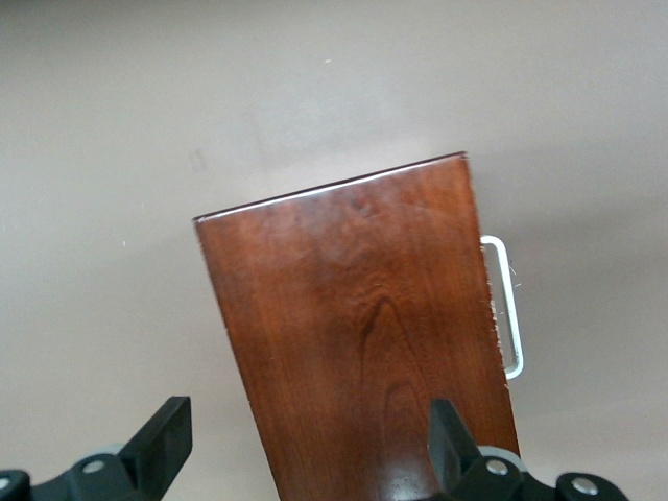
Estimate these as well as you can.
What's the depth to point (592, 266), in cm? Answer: 57.9 centimeters
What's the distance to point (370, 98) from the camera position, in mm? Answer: 547 millimeters
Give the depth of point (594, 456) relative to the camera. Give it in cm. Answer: 63.7 centimeters
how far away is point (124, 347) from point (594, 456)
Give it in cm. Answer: 76.3 centimeters
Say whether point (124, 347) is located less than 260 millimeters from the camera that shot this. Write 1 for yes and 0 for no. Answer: 0
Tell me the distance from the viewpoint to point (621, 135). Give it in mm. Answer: 543 millimeters
